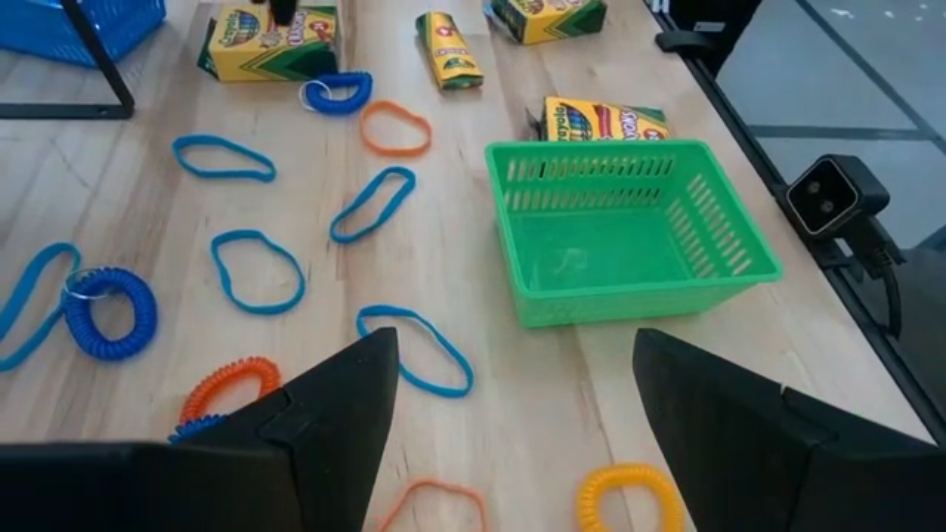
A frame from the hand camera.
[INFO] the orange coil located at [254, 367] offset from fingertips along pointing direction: 12.5 centimeters.
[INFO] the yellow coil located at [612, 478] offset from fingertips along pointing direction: 9.5 centimeters.
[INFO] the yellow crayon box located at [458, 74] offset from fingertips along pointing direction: 34.3 centimeters.
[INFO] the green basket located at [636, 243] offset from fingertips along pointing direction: 22.6 centimeters.
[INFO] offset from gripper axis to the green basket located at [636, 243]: 10.1 centimeters to the right, 4.1 centimeters down.
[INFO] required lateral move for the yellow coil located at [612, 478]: Right.
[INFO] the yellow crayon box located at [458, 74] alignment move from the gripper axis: 2.7 centimeters to the left, 7.3 centimeters up.
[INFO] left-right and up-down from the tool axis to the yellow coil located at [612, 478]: 5.9 centimeters to the right, 12.7 centimeters down.
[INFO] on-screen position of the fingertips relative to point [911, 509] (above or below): Above.
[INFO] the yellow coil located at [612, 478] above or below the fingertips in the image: Below.
